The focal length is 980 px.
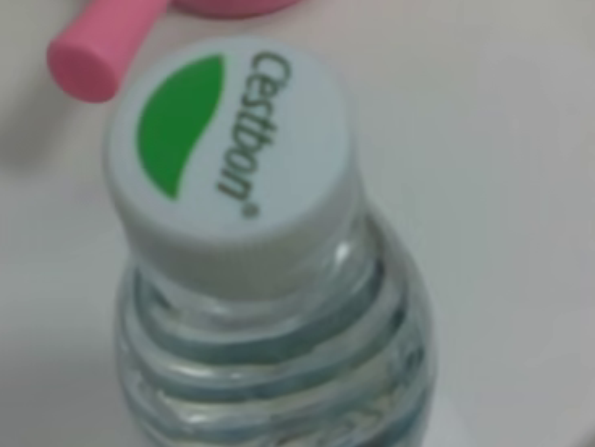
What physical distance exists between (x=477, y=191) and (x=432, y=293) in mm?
42

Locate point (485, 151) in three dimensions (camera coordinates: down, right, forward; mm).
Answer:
(-25, 66, 345)

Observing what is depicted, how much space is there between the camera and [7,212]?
0.353m

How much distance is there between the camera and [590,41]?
36.6 cm

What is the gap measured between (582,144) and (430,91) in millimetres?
57

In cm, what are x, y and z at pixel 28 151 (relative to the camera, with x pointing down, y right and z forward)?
(-2.7, -10.1, 36.7)

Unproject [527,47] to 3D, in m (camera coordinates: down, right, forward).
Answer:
(-0.065, 0.086, 0.367)

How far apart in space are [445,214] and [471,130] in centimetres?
3.6

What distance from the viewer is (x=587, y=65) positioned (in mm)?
360

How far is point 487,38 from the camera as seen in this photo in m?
0.372

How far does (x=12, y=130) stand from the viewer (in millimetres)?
373

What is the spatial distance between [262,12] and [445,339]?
15.6cm

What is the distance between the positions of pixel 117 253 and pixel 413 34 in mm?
140

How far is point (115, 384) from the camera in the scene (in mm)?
314

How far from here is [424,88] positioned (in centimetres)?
36.3

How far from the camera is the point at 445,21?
1.241 ft

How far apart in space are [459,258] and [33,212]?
15.1 cm

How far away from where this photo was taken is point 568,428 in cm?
29.3
